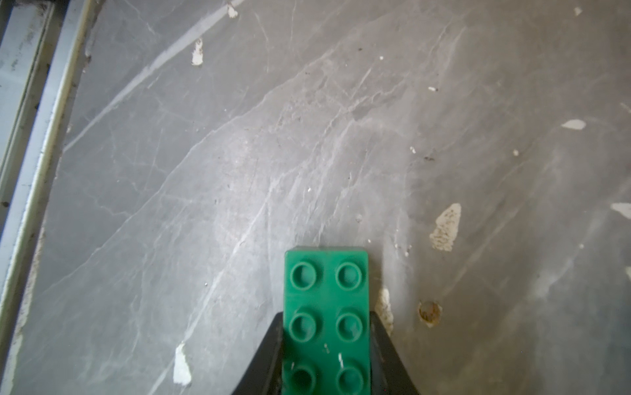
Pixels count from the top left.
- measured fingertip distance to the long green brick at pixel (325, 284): 2.4 cm.
